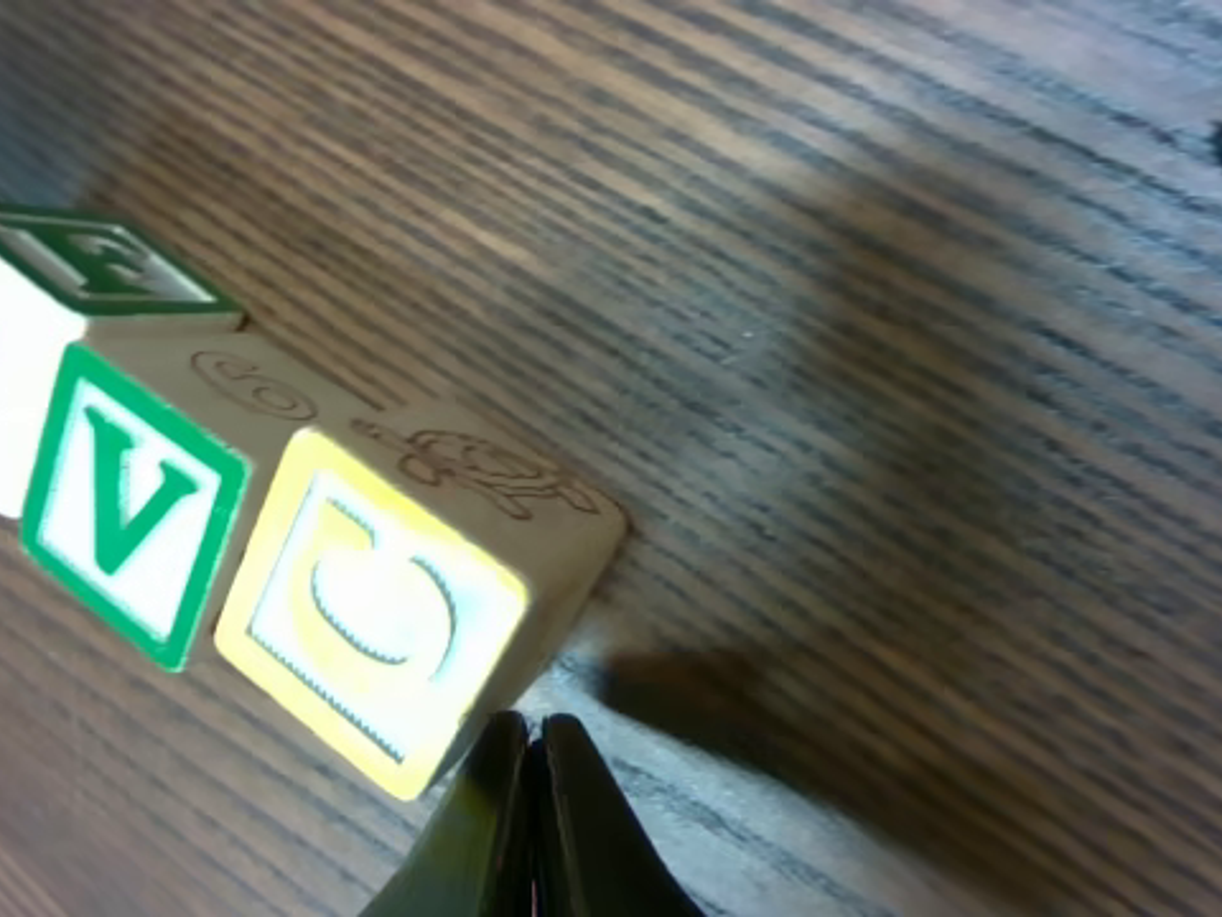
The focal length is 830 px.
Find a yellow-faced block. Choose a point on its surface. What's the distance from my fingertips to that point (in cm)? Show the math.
Where the fingertips would meet: at (528, 758), depth ~ 9.5 cm
Yellow-faced block: at (431, 546), depth ~ 8.0 cm
Forward = object depth - fingertip depth = 8.0 - 9.5 = -1.5 cm
Right of the fingertips ~ -0.9 cm
Down from the fingertips ~ -2.6 cm
Distance = sqrt(forward**2 + right**2 + down**2) = sqrt((-1.5)**2 + (-0.9)**2 + (-2.6)**2) = 3.1 cm
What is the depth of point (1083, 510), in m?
0.083
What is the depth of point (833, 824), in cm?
9.8
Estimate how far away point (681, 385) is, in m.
0.098
